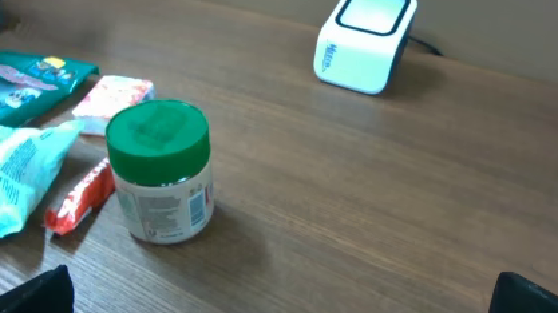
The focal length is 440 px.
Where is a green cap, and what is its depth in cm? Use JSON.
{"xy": [157, 133], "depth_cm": 27.4}
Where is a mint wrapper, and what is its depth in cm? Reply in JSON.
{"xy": [8, 88], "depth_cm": 42.7}
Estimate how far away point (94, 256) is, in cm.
29.7
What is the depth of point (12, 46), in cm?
55.1
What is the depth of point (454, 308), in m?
0.280
